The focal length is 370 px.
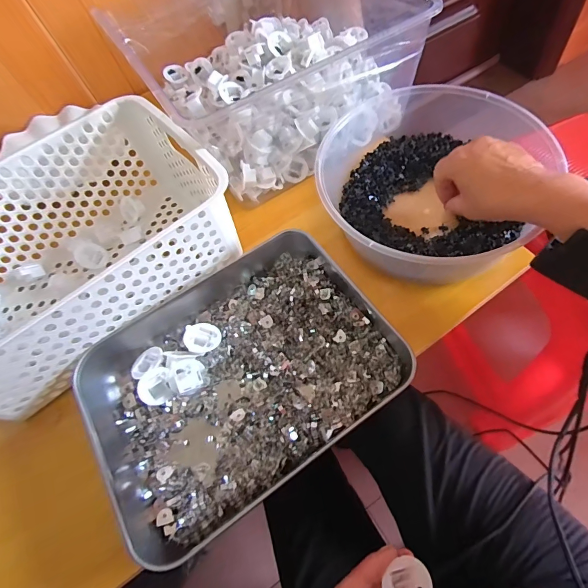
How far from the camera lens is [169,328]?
1.338ft

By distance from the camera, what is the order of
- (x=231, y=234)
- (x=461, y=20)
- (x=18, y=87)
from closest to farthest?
(x=231, y=234) → (x=18, y=87) → (x=461, y=20)

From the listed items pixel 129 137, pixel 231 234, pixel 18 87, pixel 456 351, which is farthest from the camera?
pixel 456 351

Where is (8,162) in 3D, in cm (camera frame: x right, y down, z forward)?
(-28.1, -13.2, 41.4)

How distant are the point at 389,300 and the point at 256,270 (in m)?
0.147

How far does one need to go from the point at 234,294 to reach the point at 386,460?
27.4 cm

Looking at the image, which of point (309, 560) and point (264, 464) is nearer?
point (264, 464)

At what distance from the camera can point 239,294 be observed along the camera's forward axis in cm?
41.1

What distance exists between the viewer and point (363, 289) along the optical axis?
401 millimetres

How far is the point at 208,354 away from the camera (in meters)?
0.388

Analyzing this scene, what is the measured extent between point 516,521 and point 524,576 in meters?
0.047

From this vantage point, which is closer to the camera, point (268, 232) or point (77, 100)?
point (268, 232)

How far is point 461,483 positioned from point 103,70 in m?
0.746

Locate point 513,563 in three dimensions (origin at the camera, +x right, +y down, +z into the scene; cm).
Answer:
(21.5, 26.2, 34.4)

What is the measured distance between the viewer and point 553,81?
1.284m

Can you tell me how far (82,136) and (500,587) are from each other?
0.624m

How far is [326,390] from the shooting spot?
1.126ft

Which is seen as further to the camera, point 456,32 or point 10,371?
point 456,32

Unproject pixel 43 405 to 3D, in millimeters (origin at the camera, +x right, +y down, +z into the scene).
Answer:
(-235, 106, 395)

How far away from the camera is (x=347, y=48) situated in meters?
0.461

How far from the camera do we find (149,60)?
0.537 metres

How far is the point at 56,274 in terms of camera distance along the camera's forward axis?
0.460 m

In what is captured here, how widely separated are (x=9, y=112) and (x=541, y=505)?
2.752 ft
